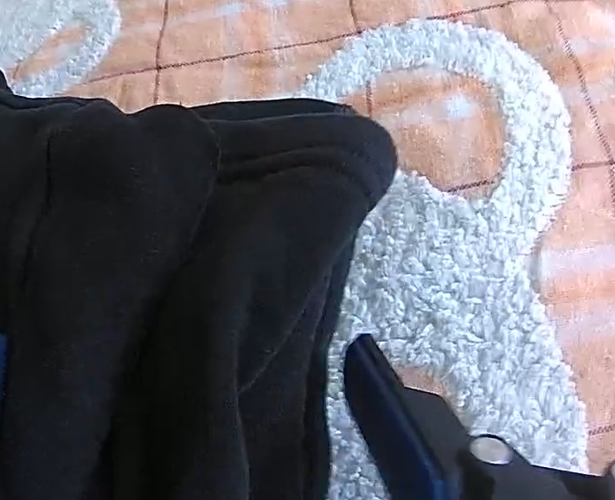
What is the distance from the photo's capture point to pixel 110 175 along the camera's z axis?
103 mm

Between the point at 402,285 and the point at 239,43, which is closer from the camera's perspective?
the point at 402,285

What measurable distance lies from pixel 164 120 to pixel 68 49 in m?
0.14

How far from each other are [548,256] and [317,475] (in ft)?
0.28

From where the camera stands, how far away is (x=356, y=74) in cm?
17.9

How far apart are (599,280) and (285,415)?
93 millimetres

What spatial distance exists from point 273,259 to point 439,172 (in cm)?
7.4

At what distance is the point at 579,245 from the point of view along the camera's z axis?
0.14m

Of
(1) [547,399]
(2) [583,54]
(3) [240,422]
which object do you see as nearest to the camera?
(3) [240,422]

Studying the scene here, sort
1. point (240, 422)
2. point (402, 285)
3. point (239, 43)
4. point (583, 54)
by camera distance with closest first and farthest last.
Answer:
point (240, 422)
point (402, 285)
point (583, 54)
point (239, 43)

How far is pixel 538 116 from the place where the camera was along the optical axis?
0.16 metres

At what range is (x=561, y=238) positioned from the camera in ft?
0.46

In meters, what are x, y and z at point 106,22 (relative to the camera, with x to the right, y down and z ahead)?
(-0.090, -0.106, 0.219)

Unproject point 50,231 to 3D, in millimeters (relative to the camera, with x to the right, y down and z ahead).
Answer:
(-53, -3, 102)

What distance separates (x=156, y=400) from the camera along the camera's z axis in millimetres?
97

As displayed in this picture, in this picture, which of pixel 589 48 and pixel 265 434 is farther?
pixel 589 48

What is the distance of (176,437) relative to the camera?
0.09 meters

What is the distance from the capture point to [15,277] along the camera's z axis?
10.3 cm

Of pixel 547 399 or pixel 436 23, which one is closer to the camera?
pixel 547 399

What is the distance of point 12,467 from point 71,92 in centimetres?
16.8

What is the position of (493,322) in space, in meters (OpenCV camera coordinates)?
(0.050, 0.019, 0.135)

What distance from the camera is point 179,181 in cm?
10.6

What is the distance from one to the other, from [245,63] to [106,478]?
6.01 inches
